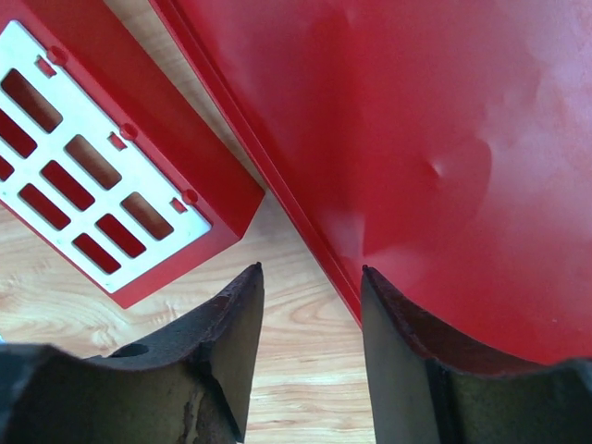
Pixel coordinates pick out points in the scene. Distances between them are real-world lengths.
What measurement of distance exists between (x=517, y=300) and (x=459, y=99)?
0.290 feet

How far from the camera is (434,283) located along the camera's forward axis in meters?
0.162

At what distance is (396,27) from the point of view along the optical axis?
4.54 inches

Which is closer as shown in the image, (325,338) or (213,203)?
(213,203)

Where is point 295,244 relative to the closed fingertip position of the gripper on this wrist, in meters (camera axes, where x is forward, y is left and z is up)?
(0.015, 0.006, 0.010)

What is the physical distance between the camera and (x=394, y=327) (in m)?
0.086

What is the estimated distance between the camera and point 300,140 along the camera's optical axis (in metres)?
0.140

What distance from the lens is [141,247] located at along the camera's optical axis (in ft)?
0.448

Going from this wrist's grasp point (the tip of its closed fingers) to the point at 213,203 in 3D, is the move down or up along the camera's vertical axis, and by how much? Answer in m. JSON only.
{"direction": "up", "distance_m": 0.025}

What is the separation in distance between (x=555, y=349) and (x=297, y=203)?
0.131 m

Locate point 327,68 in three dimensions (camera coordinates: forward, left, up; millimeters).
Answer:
(125, -10, 48)

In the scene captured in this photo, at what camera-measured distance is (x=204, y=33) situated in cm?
12.7

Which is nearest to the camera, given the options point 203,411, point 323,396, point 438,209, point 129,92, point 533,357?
point 203,411

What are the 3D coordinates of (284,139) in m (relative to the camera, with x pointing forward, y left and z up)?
(0.140, 0.004, 0.029)

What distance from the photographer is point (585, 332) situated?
16.0 centimetres

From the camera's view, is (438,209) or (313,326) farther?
(313,326)

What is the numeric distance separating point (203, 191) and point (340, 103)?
0.052m

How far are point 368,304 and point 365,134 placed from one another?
0.185 ft

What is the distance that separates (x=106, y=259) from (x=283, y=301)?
0.076 m

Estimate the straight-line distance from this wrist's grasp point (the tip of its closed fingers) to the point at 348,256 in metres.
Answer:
0.021

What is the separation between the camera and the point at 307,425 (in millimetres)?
232

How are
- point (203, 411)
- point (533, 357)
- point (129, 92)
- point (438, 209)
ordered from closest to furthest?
point (203, 411) → point (129, 92) → point (438, 209) → point (533, 357)

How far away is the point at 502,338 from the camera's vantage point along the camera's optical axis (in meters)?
0.171

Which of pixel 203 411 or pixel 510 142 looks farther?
pixel 510 142

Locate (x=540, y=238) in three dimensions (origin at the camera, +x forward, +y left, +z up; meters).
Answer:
(0.142, -0.090, -0.006)

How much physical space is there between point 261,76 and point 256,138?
2.1 cm

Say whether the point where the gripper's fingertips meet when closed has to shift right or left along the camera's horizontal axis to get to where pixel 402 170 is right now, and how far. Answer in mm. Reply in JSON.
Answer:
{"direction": "right", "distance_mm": 32}
